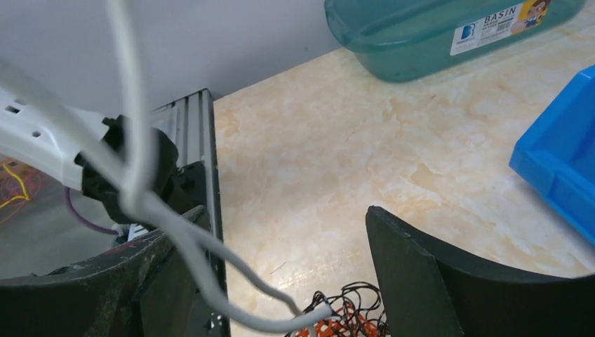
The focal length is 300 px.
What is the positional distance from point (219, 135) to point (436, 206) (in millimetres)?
342

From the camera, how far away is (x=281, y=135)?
45.1cm

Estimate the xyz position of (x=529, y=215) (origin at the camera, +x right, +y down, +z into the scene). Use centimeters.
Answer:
(21.3, 4.1, 27.6)

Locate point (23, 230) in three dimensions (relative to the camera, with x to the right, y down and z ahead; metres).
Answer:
(-0.439, 0.096, 0.480)

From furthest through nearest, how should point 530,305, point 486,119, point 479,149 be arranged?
1. point 486,119
2. point 479,149
3. point 530,305

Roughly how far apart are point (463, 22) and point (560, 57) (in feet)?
0.457

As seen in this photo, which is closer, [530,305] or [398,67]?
[530,305]

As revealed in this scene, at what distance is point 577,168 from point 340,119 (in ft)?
0.861

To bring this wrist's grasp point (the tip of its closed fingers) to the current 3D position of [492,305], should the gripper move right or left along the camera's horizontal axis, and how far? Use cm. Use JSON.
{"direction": "right", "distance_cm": 4.1}

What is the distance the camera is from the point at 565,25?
41.6cm

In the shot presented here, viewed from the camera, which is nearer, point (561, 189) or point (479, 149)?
point (561, 189)

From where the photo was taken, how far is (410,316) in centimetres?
9.6

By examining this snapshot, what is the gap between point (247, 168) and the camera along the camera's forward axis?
0.428 metres

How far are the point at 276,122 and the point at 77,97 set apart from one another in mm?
392

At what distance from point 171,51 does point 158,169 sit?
0.329 meters

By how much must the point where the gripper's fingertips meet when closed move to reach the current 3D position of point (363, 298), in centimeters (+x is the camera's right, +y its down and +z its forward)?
(6.4, 9.6, 12.7)

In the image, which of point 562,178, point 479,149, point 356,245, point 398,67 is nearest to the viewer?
point 562,178

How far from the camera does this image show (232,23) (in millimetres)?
533

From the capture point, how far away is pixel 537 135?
247mm

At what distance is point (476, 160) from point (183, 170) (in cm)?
38.3

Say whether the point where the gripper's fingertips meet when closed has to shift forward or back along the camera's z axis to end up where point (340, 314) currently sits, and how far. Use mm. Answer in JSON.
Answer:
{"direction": "forward", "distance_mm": 123}

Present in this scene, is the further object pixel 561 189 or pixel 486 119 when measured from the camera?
pixel 486 119

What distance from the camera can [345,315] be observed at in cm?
26.7

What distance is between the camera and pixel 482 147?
1.099ft

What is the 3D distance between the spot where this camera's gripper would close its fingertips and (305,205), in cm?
21.2

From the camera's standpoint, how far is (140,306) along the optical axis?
8.0 cm

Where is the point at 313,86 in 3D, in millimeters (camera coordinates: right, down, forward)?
(26, -139, 502)
